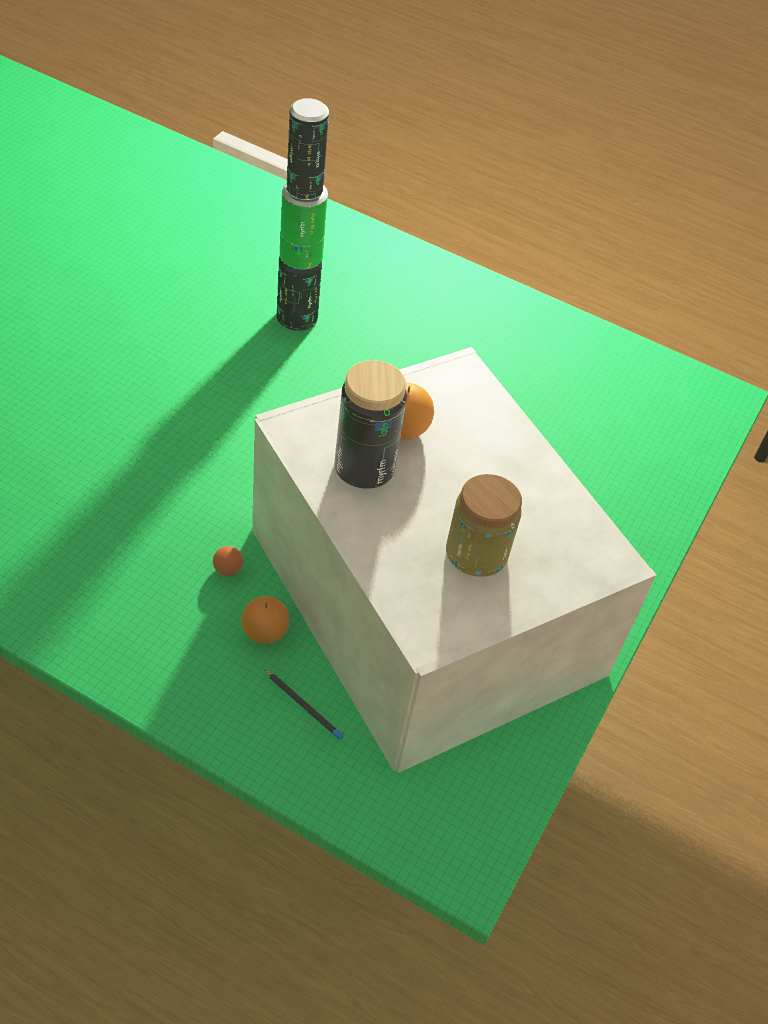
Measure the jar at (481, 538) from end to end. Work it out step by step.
Physical size ≈ 11.6 cm
Opposite edges: (472, 575), (497, 475)
Size in pixels = √((497 − 472)² + (575 − 475)²) = 103 px
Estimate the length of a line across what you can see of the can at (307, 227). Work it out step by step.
Physical size ≈ 6.4 cm
Opposite edges: (280, 226), (324, 228)
Size in pixels = √((324 − 280)² + (228 − 226)²) = 44 px
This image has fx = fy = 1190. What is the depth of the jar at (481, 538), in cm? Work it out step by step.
Distance from the camera = focal length × physical size / size in pixels = 1190 × 11.6 / 103 = 134.0 cm
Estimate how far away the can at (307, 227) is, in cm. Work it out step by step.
Distance from the camera = focal length × physical size / size in pixels = 1190 × 6.4 / 44 = 173.1 cm
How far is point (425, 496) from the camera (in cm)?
139.4
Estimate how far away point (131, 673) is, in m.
1.46
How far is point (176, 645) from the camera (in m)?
1.49
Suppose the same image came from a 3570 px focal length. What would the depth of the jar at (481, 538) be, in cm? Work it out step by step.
Distance from the camera = focal length × physical size / size in pixels = 3570 × 11.6 / 103 = 402.1 cm
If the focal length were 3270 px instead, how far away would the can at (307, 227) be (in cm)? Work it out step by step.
Distance from the camera = focal length × physical size / size in pixels = 3270 × 6.4 / 44 = 475.6 cm
